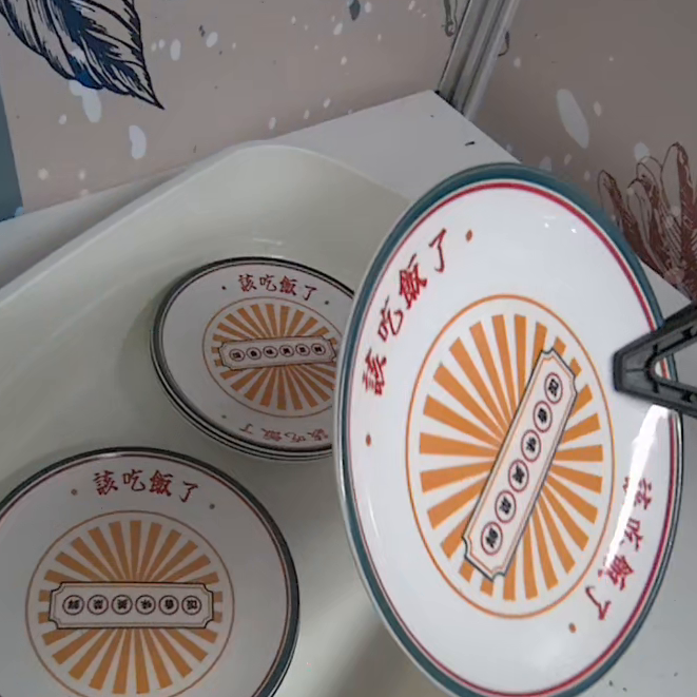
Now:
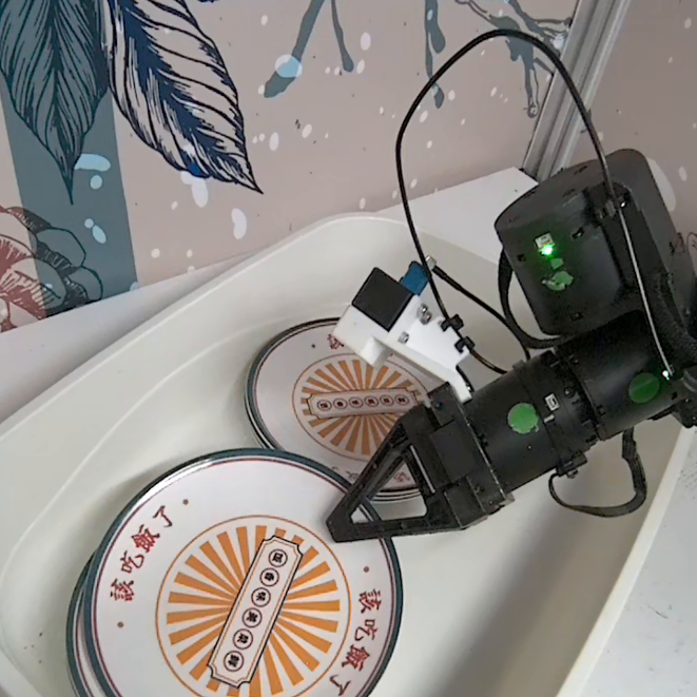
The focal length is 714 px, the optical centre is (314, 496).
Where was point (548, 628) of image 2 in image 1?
hidden
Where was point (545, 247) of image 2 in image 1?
moved
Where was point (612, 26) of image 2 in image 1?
out of view
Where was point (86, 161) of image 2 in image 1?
out of view
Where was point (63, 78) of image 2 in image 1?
out of view
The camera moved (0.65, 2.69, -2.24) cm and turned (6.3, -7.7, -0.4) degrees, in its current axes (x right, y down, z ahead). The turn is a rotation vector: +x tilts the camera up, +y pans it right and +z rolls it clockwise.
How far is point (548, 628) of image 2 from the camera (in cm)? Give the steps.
Same point in image 1: hidden, so can't triangulate
Depth ≈ 46.4 cm
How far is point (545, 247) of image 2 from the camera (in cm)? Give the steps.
Same point in image 1: it moved, so can't triangulate
Depth ≈ 33.4 cm
